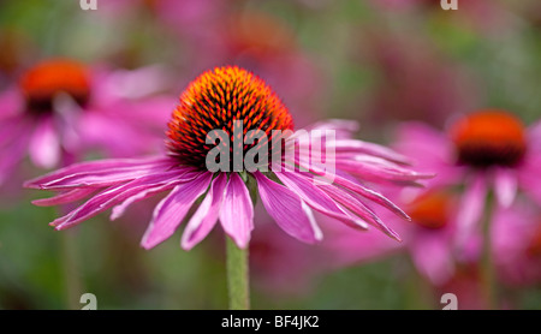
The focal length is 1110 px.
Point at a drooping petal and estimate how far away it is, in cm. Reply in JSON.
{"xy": [100, 173], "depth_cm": 31.4}
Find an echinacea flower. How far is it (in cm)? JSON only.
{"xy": [235, 185], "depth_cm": 29.3}
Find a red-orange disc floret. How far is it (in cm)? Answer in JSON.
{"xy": [223, 111], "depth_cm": 32.2}
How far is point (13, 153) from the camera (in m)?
0.422
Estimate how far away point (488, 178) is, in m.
0.405
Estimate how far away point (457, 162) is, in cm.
42.2
